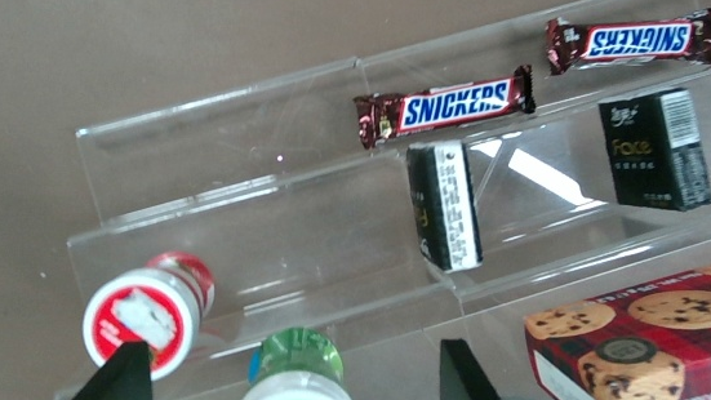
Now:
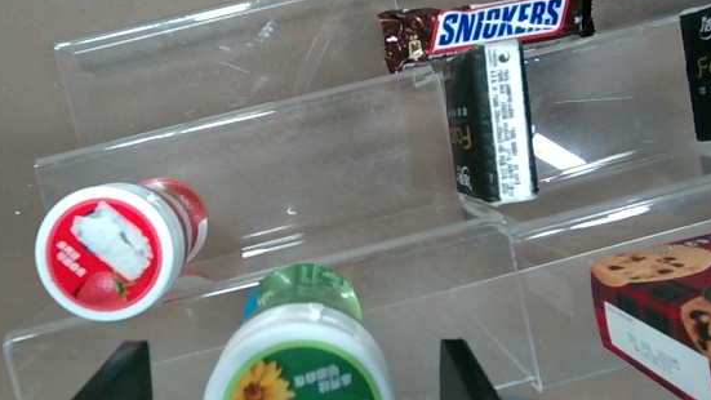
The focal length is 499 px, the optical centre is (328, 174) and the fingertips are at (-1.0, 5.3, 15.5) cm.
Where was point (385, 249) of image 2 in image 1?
[360, 312]
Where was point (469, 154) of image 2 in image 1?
[426, 230]
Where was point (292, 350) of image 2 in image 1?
out of view
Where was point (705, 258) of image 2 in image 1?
[606, 315]
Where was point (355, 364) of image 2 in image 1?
out of view
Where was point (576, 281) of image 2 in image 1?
[515, 331]
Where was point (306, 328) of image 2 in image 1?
[298, 392]
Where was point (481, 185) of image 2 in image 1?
[437, 256]
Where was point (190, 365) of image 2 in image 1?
out of view
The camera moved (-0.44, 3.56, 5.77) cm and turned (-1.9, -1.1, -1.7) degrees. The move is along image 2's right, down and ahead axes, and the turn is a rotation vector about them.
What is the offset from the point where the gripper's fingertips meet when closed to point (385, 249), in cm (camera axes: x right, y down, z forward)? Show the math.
Match in image 1: (360, 312)
Lens distortion: small
Corrected for the turn = (360, 312) rotated by (1.9, 1.1, 1.7) degrees = (365, 296)
Shift in y = 296 - 249 = 47 px
Pixels from centre = 296 - 174 = 122 px
Depth = (focal length * move down - pixels from centre * move ahead) / shift = (499 * 3.56 - 122 * 5.77) / 47 = (1776.44 - 703.94) / 47 = 1072.5 / 47 = 22.8 cm
Right of the camera = (x - centre x) * depth / focal length = (385 - 328) * 22.8 / 499 = 2.6 cm
Down from the camera = (y - centre y) * depth / focal length = (249 - 174) * 22.8 / 499 = 3.4 cm
Offset = (right, down, depth) - fingertips = (2.6, 3.4, 22.8) - (-1.0, 5.3, 15.5) = (3.6, -1.9, 7.3) cm
Between the fingers? no
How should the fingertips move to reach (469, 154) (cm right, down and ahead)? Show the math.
Match in image 1: (426, 230)
Lens distortion: small
Corrected for the turn = (426, 230) rotated by (1.9, 1.1, 1.7) degrees = (434, 217)
Shift in y = 217 - 154 = 63 px
Pixels from centre = 217 - 174 = 43 px
Depth = (focal length * move down - pixels from centre * move ahead) / shift = (499 * 3.56 - 43 * 5.77) / 63 = (1776.44 - 248.11) / 63 = 1528.33 / 63 = 24.3 cm
Right of the camera = (x - centre x) * depth / focal length = (469 - 328) * 24.3 / 499 = 6.9 cm
Down from the camera = (y - centre y) * depth / focal length = (154 - 174) * 24.3 / 499 = -1.0 cm
Offset = (right, down, depth) - fingertips = (6.9, -1.0, 24.3) - (-1.0, 5.3, 15.5) = (7.9, -6.3, 8.8) cm
Between the fingers? no
